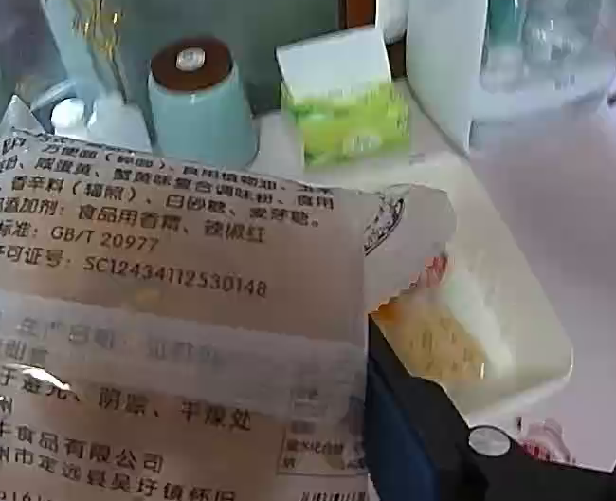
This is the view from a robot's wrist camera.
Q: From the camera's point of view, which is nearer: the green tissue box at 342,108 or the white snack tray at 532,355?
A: It looks like the white snack tray is nearer.
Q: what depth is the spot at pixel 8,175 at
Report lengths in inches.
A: About 3.9 inches from the camera.
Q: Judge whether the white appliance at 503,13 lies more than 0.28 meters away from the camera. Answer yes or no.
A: yes
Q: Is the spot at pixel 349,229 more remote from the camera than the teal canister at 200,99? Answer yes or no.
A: no
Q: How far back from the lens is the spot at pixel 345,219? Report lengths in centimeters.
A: The spot at pixel 345,219 sits about 11.3 centimeters away.
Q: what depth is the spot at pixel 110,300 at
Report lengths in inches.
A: Roughly 3.6 inches from the viewpoint.
